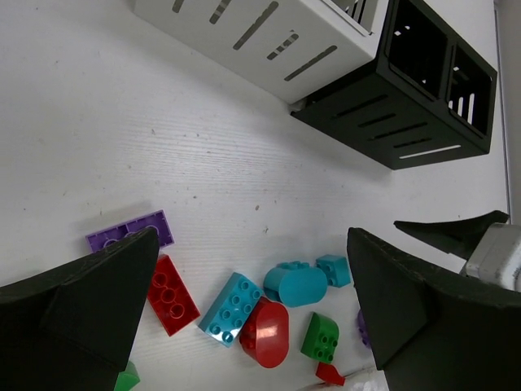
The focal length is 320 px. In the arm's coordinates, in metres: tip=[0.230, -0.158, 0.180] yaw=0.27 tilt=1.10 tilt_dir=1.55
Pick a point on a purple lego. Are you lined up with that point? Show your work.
Purple lego: pixel (100, 239)
Where the gripper would land if lowered vertically: (171, 237)
Offset right in the picture: about -0.056 m
Offset up in the picture: about -0.001 m
Picture right, in the arm's axes = (cos(yaw), sin(yaw)) = (cos(0.27), sin(0.27)) = (0.964, 0.267)
Picture up, in the arm's axes = (-sin(yaw), cos(yaw)) = (-0.267, 0.964)
Move = offset right * picture right + offset up * picture up = -0.056 * (0.964, 0.267) + (-0.001) * (-0.267, 0.964) = (-0.054, -0.016) m
Target = tip + move = (0.230, -0.158) + (-0.054, -0.016) = (0.176, -0.174) m
Distance to move = sqrt((-0.054)^2 + (-0.016)^2) = 0.056 m
Lined up (within 0.02 m)? 0.056 >= 0.02, so no
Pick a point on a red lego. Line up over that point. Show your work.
Red lego: pixel (171, 300)
Where the gripper would land if lowered vertically: (171, 237)
Offset right in the picture: about 0.002 m
Offset up in the picture: about -0.054 m
Picture right, in the arm's axes = (cos(yaw), sin(yaw)) = (cos(0.27), sin(0.27)) = (0.964, 0.267)
Picture up, in the arm's axes = (-sin(yaw), cos(yaw)) = (-0.267, 0.964)
Move = offset right * picture right + offset up * picture up = 0.002 * (0.964, 0.267) + (-0.054) * (-0.267, 0.964) = (0.016, -0.052) m
Target = tip + move = (0.230, -0.158) + (0.016, -0.052) = (0.246, -0.210) m
Distance to move = sqrt(0.016^2 + (-0.052)^2) = 0.054 m
Lined up before the move (within 0.02 m)? 0.054 >= 0.02, so no
